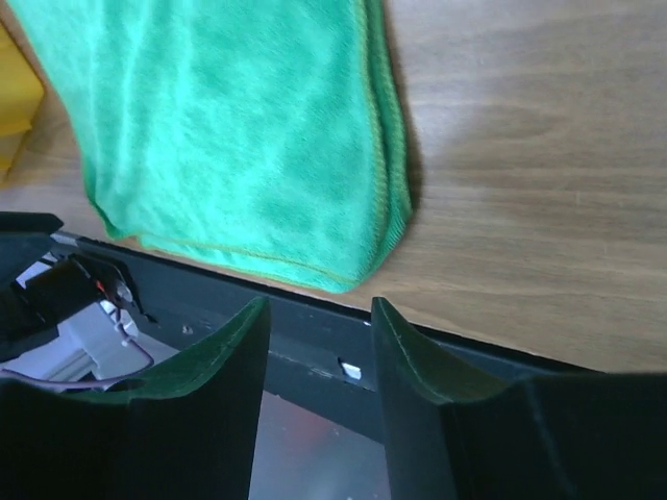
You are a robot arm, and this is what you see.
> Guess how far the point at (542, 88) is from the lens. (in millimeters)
about 139 mm
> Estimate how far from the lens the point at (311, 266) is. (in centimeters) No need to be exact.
about 25 cm
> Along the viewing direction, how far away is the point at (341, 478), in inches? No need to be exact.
about 16 in
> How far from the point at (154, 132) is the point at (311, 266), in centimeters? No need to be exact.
about 14 cm
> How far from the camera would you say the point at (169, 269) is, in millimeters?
about 383 mm
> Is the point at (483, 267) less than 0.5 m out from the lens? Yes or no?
yes
